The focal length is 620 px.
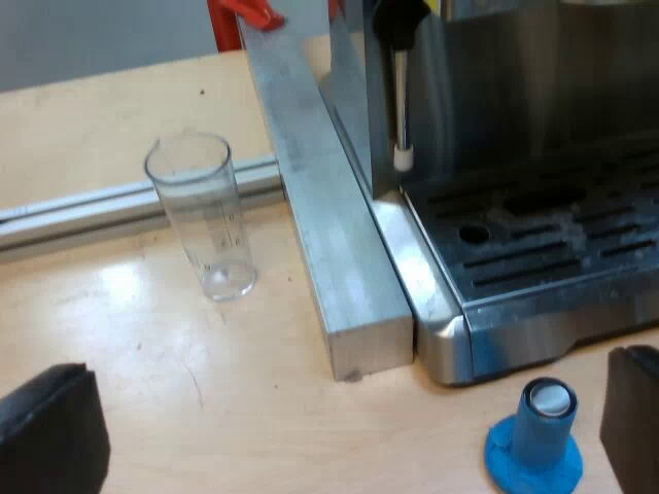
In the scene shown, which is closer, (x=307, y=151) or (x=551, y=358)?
(x=551, y=358)

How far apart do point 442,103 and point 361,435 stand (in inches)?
8.25

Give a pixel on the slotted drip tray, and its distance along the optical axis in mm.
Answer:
[556,242], 383 mm

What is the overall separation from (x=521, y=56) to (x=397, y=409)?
0.227 m

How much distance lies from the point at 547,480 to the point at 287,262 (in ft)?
0.771

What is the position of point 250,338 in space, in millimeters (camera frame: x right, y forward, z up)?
(-59, 424, -51)

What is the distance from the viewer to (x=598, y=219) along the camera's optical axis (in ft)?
1.293

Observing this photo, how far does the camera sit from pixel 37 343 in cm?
43.7

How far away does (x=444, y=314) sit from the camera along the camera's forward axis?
0.355m

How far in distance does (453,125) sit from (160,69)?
41.4cm

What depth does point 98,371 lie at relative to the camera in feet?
1.366

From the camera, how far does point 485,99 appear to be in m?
0.399

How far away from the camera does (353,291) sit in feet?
1.235

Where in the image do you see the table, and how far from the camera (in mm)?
(237, 412), 385 mm

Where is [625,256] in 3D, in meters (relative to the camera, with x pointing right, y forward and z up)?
(0.170, 0.371, 0.003)

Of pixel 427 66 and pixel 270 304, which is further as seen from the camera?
pixel 270 304

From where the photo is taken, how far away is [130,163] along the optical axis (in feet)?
1.894

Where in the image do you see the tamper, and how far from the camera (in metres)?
[535,440], 0.304 metres

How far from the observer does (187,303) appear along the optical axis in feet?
1.480

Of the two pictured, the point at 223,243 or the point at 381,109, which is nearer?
the point at 381,109

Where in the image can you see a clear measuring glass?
[203, 216]

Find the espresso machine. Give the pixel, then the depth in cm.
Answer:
(515, 124), 41.9 cm

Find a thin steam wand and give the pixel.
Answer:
(402,93)
